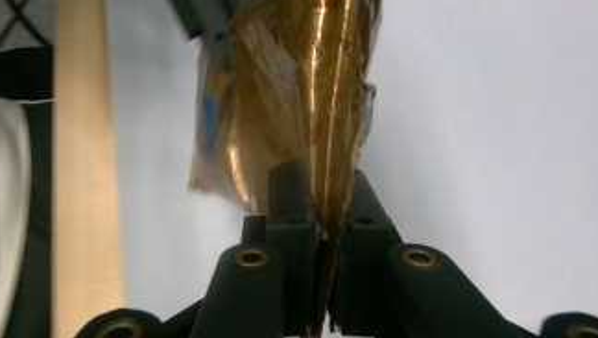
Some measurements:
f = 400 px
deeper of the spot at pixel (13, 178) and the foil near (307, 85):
spot at pixel (13, 178)
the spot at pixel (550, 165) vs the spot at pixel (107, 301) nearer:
spot at pixel (107, 301)
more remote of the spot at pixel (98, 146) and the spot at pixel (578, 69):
spot at pixel (578, 69)
